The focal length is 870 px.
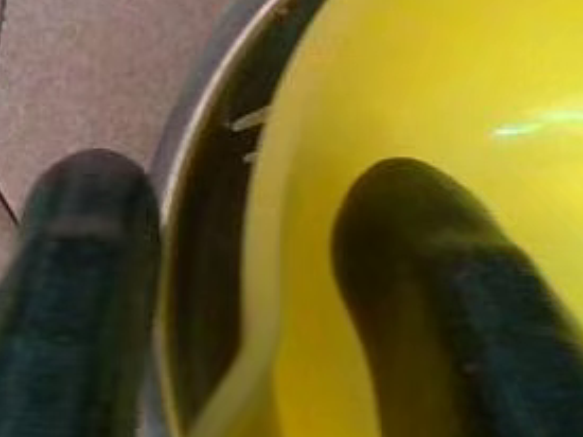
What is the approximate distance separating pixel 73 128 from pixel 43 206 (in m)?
0.07

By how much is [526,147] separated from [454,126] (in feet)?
0.05

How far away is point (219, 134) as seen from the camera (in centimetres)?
13.1

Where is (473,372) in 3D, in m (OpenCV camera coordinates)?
(0.014, 0.011, 0.068)

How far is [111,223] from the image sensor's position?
85 millimetres

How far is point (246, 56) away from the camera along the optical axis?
0.449ft

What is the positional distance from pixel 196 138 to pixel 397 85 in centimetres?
3.2

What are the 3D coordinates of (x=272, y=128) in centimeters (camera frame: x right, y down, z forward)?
(-0.2, -0.9, 8.7)

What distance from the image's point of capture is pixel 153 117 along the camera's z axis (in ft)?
0.51

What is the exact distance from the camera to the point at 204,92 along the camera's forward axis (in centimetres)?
13.4

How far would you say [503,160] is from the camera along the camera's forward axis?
0.14 m

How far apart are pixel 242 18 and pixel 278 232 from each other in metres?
0.07

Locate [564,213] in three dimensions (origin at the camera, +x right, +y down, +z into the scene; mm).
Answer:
(44, -1, 146)

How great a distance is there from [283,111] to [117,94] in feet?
0.25

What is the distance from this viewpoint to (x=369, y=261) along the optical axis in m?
0.10

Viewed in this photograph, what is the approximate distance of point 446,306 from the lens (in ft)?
0.25

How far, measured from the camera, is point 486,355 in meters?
0.07
